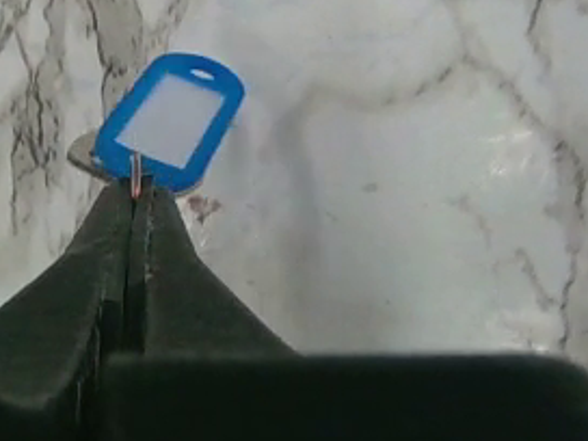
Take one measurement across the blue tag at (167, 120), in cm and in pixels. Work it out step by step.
Physical size ≈ 2.1 cm
Edge pixels: (124, 97), (218, 147)
Size in pixels = sqrt((218 - 124)^2 + (147 - 97)^2) = 106 px
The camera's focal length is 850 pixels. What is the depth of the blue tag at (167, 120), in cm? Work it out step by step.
Depth = focal length * physical size / size in pixels = 850 * 2.1 / 106 = 16.8 cm
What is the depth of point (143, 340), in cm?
8.3
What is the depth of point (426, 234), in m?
0.207
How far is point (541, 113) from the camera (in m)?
0.198
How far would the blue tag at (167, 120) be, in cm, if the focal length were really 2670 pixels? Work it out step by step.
Depth = focal length * physical size / size in pixels = 2670 * 2.1 / 106 = 52.9 cm
